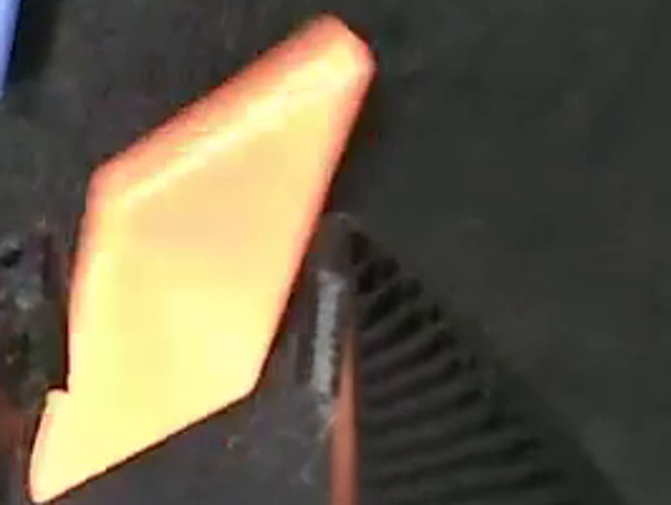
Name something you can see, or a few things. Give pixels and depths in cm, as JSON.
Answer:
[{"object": "orange parallelogram", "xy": [203, 248], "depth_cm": 13.7}]

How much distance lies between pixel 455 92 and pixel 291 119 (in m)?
0.029

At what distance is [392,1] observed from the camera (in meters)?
0.146

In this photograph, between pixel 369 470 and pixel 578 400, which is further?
pixel 578 400

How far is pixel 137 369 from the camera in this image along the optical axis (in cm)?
14.3

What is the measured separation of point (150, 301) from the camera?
139mm

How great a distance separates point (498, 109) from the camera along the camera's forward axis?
0.155 m

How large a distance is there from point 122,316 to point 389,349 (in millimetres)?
41

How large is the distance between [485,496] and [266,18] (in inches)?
2.78

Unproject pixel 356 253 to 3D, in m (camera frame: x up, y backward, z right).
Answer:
(0.000, -0.127, 0.002)

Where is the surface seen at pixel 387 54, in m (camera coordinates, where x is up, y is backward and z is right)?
(0.026, -0.149, 0.007)

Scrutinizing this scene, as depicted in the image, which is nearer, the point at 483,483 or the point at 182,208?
the point at 483,483

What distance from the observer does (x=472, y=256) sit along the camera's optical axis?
0.162m

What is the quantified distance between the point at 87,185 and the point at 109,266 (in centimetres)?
1.6

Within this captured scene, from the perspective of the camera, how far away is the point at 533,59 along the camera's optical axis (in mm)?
153

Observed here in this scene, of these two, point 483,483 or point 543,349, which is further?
point 543,349

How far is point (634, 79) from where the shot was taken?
0.157 meters

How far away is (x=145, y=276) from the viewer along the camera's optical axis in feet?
0.451
